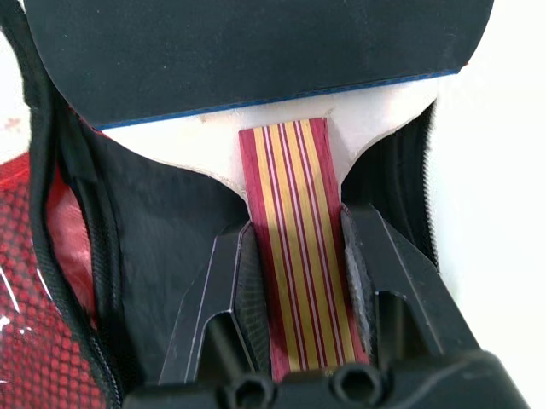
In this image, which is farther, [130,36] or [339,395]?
[130,36]

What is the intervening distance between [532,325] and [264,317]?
90mm

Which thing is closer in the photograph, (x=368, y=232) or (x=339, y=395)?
(x=339, y=395)

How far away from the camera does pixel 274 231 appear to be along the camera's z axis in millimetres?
88

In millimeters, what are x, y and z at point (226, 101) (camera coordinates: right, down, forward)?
(-12, -29, 94)

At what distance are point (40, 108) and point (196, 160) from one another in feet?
0.227

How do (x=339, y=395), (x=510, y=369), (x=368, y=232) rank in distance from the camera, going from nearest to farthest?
(x=339, y=395)
(x=368, y=232)
(x=510, y=369)

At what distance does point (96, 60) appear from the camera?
0.301 ft

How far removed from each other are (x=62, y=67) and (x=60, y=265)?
66 millimetres

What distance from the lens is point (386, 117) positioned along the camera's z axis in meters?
0.098

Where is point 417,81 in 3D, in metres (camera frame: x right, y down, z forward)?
(0.044, -0.036, 0.098)

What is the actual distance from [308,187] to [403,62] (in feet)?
0.147

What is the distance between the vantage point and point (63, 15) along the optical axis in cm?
8.9

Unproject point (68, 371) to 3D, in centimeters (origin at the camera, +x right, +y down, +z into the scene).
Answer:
(-6.8, 5.7, 11.3)

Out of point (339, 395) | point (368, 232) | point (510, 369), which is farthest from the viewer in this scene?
point (510, 369)

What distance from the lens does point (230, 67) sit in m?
0.092

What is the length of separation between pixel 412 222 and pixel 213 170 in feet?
0.227

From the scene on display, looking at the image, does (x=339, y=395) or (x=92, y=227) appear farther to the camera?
(x=92, y=227)

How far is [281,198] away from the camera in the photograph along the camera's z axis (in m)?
0.090

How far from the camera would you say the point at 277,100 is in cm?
9.5

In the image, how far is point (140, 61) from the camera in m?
0.092

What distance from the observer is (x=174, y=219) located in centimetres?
11.8

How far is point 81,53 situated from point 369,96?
0.267ft
